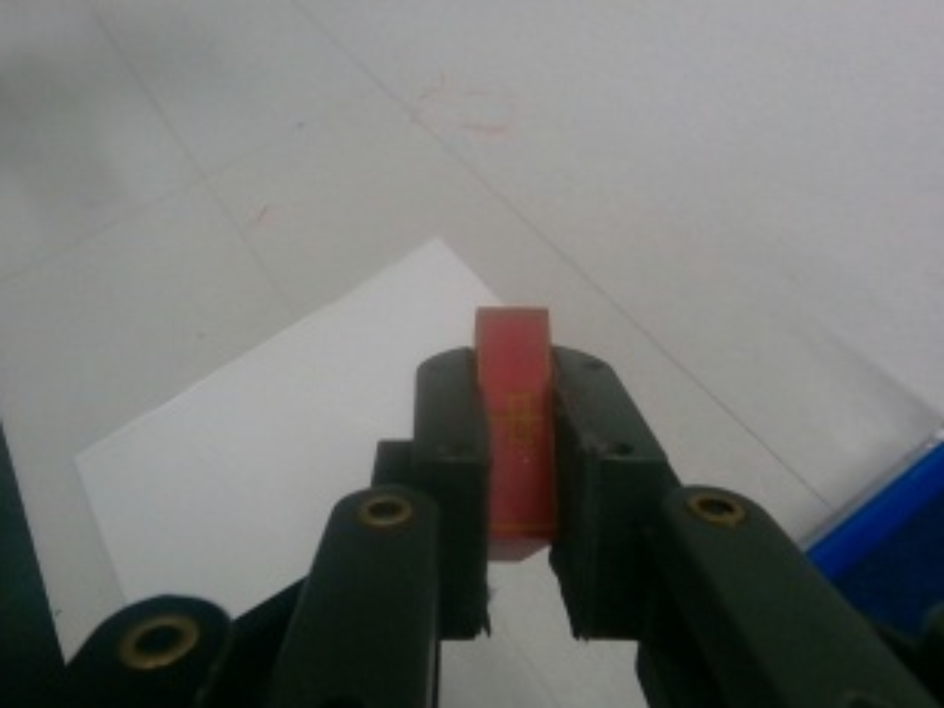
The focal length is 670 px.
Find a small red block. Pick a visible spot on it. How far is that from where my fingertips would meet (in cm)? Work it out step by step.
Where the fingertips would meet: at (502, 405), depth ≈ 11.2 cm
Small red block: at (513, 439), depth ≈ 9.2 cm
Forward = object depth − fingertip depth = 9.2 − 11.2 = -2.0 cm
Right of the fingertips ≈ 0.0 cm
Down from the fingertips ≈ 0.4 cm
Distance = √(forward² + right² + down²) = √((-2.0)² + 0.0² + 0.4²) = 2.0 cm
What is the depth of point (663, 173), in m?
0.256
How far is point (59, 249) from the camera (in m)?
0.278
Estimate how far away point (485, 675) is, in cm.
17.0
